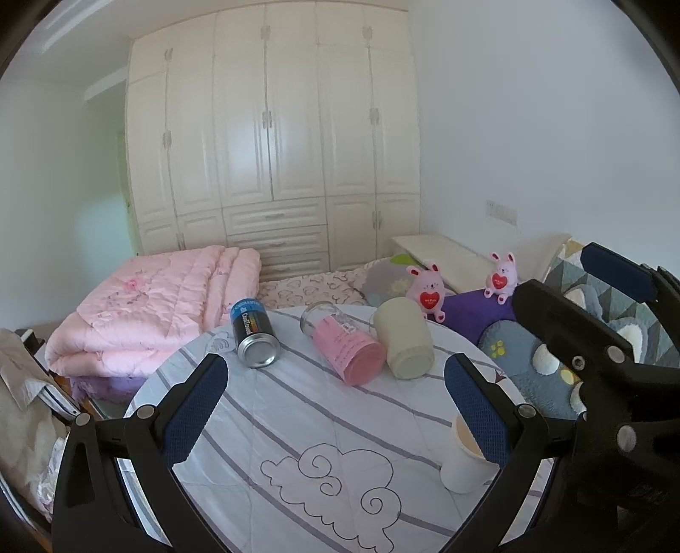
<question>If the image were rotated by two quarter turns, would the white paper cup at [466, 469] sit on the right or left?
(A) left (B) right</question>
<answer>A</answer>
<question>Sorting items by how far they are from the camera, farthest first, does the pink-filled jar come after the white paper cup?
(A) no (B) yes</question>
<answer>A</answer>
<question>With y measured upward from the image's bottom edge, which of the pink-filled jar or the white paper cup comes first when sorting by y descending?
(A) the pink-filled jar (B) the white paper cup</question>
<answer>A</answer>
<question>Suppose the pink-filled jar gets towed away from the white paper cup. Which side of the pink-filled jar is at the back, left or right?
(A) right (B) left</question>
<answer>A</answer>
